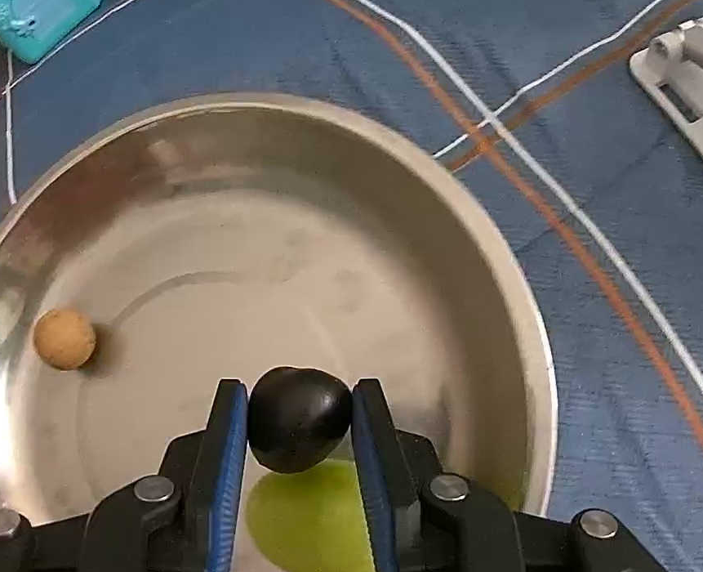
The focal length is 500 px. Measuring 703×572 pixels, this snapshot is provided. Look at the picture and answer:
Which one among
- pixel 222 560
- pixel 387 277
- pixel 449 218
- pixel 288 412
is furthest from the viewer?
pixel 387 277

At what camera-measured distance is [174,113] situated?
176 millimetres

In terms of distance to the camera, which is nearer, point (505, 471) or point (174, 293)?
point (505, 471)

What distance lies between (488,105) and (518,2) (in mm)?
66

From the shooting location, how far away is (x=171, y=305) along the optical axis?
0.615 feet

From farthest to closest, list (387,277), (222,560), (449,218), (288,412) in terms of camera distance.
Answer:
(387,277), (449,218), (288,412), (222,560)

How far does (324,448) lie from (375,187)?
85 mm

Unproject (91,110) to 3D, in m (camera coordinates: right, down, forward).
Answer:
(-0.132, -0.090, 0.222)

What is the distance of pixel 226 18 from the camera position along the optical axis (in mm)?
228

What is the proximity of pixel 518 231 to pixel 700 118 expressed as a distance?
10.2 cm

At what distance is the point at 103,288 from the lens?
7.62 inches

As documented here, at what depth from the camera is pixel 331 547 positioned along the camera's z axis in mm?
119

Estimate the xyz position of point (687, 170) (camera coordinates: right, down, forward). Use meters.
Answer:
(0.134, -0.043, 0.162)

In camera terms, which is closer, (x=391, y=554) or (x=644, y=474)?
(x=391, y=554)

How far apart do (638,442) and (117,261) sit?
0.209 m

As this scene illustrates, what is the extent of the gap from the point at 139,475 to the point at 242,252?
9.5 centimetres

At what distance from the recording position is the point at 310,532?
0.398ft

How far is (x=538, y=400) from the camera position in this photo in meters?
0.121

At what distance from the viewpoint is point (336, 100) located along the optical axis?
19.2 centimetres

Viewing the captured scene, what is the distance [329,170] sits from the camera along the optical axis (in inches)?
6.73

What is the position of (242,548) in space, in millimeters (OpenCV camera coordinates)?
(-35, 91, 153)

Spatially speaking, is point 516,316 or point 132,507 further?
point 516,316
